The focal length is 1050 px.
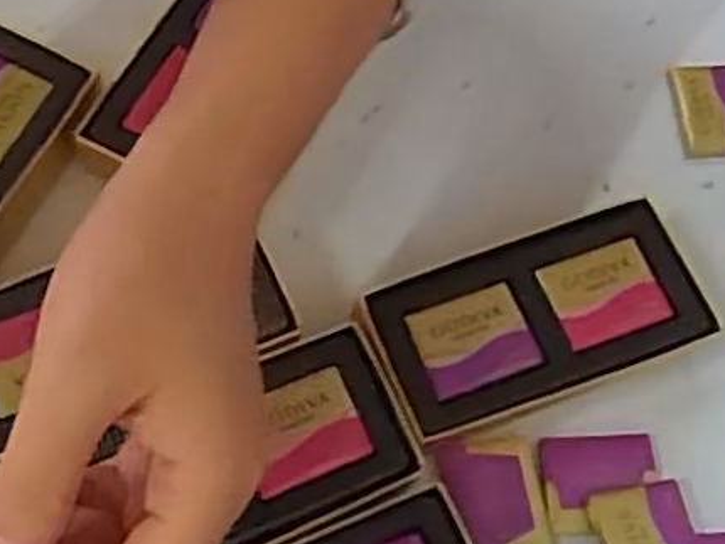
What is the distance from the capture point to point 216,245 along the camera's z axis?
0.815 feet

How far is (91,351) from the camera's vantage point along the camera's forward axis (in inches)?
9.06

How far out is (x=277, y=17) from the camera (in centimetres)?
26.4

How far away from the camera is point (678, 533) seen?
36.8cm

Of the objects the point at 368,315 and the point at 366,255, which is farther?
the point at 366,255

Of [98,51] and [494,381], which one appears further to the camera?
[98,51]

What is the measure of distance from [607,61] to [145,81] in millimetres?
197

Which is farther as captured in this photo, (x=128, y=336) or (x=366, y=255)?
(x=366, y=255)

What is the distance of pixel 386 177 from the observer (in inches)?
16.41

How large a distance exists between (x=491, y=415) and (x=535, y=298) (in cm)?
4.5

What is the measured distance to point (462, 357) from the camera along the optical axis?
0.36 meters

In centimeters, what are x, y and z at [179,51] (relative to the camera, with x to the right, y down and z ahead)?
(-6.9, -8.3, 38.5)

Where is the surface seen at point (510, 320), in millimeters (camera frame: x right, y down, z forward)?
(50, 16, 366)

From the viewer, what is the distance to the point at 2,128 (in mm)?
367

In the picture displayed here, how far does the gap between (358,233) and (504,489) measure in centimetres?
10.9

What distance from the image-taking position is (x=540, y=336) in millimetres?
366

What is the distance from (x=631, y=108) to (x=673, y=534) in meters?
0.17

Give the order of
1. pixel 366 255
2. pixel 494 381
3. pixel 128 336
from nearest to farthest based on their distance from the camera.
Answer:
pixel 128 336 → pixel 494 381 → pixel 366 255

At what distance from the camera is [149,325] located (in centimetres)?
23.4

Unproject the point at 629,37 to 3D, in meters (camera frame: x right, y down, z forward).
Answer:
(0.115, -0.102, 0.454)

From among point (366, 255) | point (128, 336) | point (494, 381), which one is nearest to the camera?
point (128, 336)

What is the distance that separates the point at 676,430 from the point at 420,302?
106 millimetres

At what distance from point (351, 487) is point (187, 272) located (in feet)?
0.43
